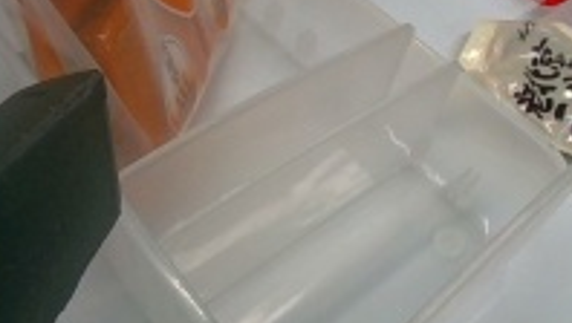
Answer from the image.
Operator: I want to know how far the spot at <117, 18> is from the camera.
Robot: In this image, the depth of the spot at <117, 18> is roughly 187 mm.
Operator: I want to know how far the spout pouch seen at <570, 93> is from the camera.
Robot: In this image, the depth of the spout pouch seen at <570, 93> is roughly 293 mm.
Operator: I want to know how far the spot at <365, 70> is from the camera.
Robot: In this image, the depth of the spot at <365, 70> is roughly 231 mm.
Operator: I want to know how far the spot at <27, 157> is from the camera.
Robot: In this image, the depth of the spot at <27, 157> is roughly 75 mm.
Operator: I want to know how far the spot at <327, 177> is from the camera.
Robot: In this image, the depth of the spot at <327, 177> is roughly 236 mm.
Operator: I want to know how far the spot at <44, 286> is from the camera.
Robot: In this image, the depth of the spot at <44, 286> is roughly 78 mm.
